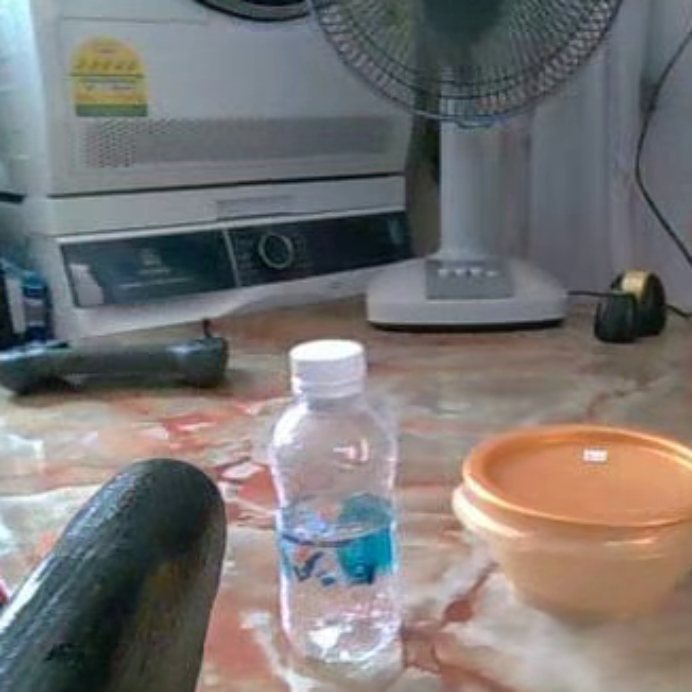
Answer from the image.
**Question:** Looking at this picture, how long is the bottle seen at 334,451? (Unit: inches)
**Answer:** roughly 5.3 in

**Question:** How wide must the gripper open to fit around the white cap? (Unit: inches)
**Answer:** roughly 1.1 in

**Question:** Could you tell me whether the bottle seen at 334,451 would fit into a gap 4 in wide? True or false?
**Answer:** true

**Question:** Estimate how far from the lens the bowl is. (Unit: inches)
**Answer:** roughly 14.5 in

